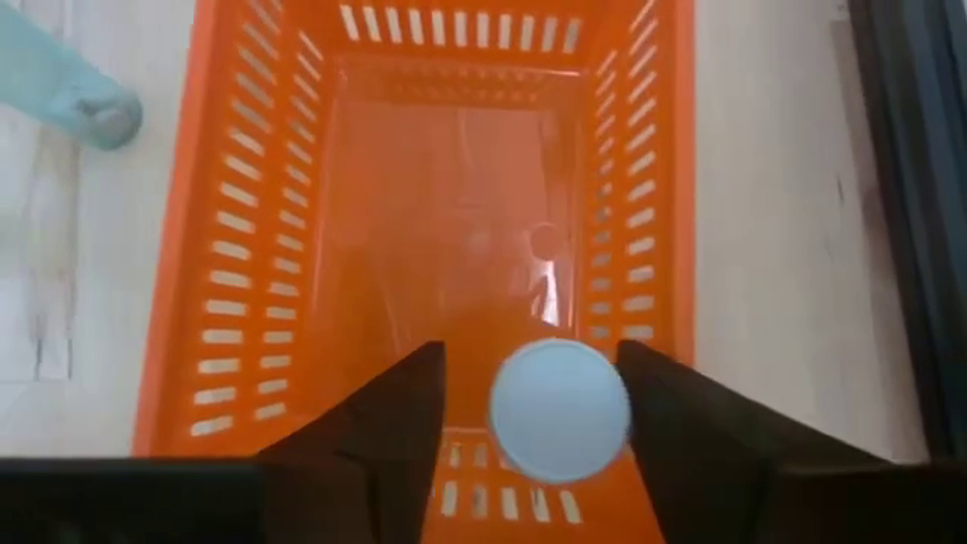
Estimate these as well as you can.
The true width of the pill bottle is 22 millimetres.
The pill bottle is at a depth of 77 millimetres.
